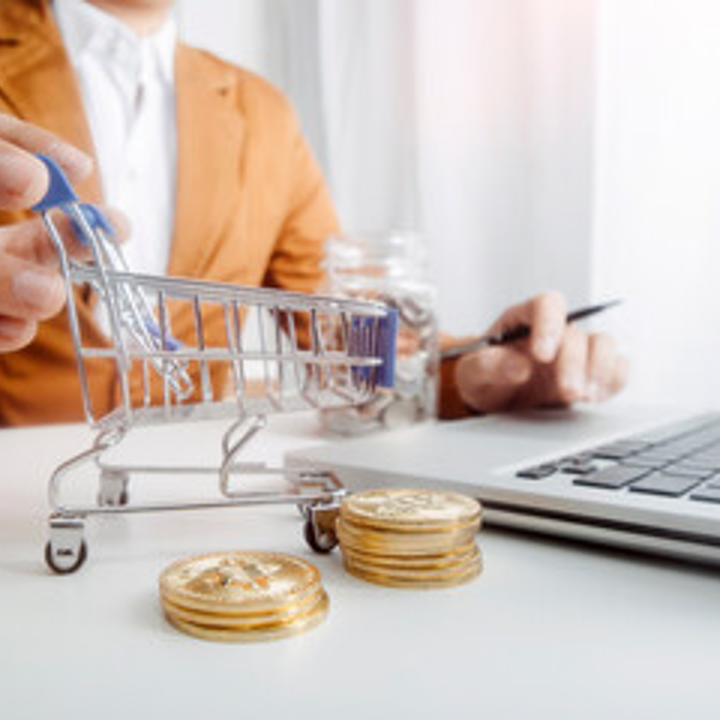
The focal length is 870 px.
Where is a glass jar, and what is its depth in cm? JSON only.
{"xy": [415, 313], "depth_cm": 48.7}
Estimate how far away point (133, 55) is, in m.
0.723
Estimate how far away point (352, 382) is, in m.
0.289
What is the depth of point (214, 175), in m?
0.721
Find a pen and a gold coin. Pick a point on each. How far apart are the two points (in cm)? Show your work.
Pen: pixel (523, 331), depth: about 47.9 cm
Gold coin: pixel (253, 631), depth: about 20.8 cm
Offset across the image: about 16.1 cm
Depth offset = 47.9 - 20.8 = 27.1 cm
Distance = sqrt(offset across the image^2 + depth offset^2) = sqrt(16.1^2 + 27.1^2) = 31.5 cm
